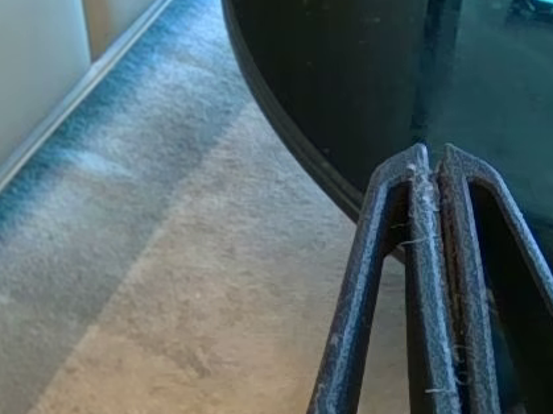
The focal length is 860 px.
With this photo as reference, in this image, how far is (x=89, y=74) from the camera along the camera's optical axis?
1.12 metres

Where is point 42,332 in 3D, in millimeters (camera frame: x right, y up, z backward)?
(-257, -142, -983)

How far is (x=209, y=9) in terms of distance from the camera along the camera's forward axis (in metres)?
1.41

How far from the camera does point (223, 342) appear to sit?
96.4 centimetres

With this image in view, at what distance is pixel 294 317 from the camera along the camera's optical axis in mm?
982

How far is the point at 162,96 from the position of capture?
126.0 cm

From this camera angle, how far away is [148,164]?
1168 mm

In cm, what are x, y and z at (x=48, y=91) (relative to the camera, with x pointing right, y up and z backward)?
(-25.7, 13.1, -101.4)

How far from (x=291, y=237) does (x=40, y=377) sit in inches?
13.05

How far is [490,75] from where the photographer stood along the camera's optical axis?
58.8 cm

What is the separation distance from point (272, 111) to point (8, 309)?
563 mm

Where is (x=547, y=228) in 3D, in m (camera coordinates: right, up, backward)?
(0.160, -0.013, -0.490)

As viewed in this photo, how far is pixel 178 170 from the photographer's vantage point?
1.16 meters

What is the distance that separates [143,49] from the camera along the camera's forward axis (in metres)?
1.34

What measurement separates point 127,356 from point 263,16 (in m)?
0.47
